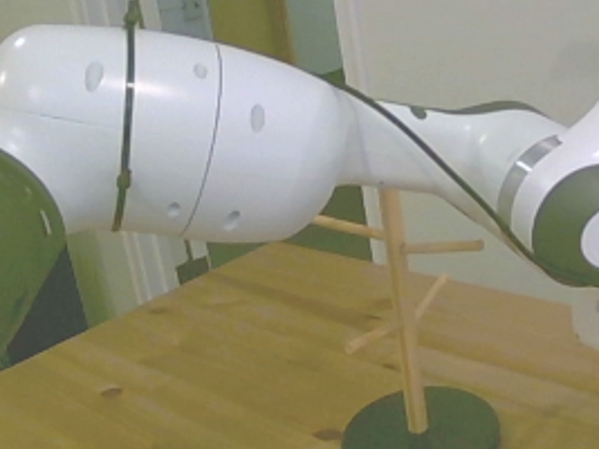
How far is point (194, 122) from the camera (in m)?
0.434
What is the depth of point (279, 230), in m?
0.474
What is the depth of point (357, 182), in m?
0.609
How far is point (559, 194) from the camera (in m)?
0.548
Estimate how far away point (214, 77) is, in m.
0.447
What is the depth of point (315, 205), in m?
0.479
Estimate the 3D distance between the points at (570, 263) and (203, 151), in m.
0.246
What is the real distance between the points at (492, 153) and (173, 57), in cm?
25.2
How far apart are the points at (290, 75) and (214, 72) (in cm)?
4.1
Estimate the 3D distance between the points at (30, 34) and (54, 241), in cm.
10.4
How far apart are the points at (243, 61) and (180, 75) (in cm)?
3.4
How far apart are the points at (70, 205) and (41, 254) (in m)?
0.037
